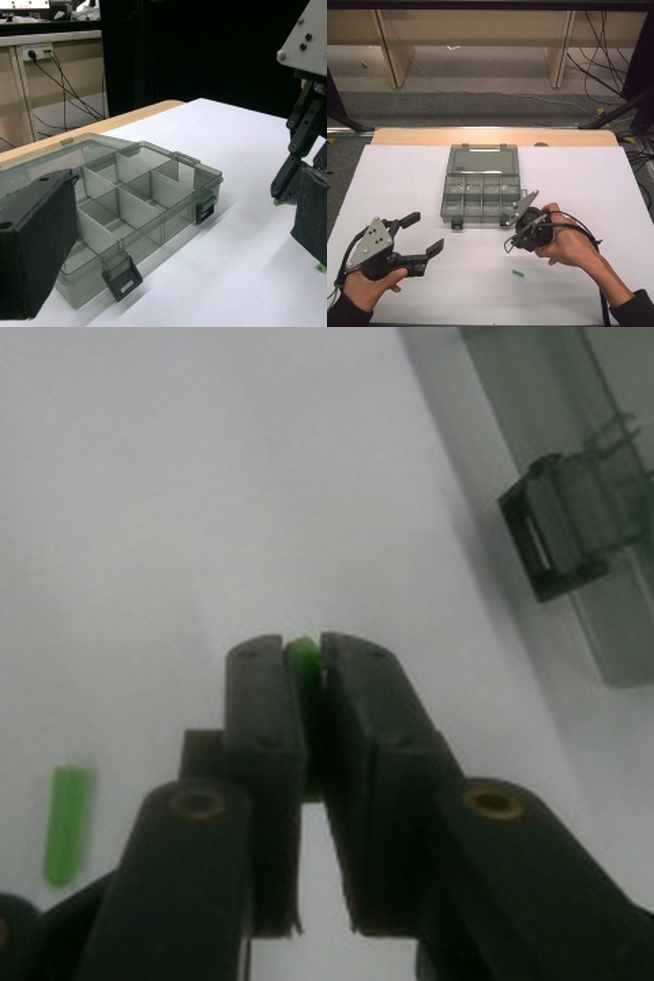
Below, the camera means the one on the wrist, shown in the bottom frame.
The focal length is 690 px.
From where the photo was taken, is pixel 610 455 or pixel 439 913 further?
pixel 610 455

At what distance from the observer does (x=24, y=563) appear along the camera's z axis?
15.4 cm

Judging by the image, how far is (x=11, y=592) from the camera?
0.153 m

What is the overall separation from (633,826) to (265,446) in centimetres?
12.4

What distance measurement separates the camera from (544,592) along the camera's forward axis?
16.1cm

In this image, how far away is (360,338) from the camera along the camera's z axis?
175 mm

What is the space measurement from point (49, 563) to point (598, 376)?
0.121 metres

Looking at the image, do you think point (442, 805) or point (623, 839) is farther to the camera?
point (623, 839)

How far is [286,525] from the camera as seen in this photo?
0.166 meters

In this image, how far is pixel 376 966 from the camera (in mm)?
155

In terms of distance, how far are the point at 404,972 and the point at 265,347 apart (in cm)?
15.1

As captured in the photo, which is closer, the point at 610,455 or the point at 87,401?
the point at 610,455

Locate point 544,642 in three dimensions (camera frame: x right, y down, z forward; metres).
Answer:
(0.051, -0.003, 0.171)

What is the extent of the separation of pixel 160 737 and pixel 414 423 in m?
0.099

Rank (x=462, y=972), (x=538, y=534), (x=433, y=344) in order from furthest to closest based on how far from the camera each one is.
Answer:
1. (x=433, y=344)
2. (x=538, y=534)
3. (x=462, y=972)

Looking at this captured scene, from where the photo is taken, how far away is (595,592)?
15.6cm

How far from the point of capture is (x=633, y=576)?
0.459 ft

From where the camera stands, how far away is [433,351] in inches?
6.99

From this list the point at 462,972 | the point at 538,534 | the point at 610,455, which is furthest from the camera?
the point at 538,534

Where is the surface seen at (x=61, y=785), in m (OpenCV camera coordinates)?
(-0.058, 0.029, 0.146)

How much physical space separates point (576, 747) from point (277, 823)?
0.114m

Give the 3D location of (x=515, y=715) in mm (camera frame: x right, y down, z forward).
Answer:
(43, 14, 168)
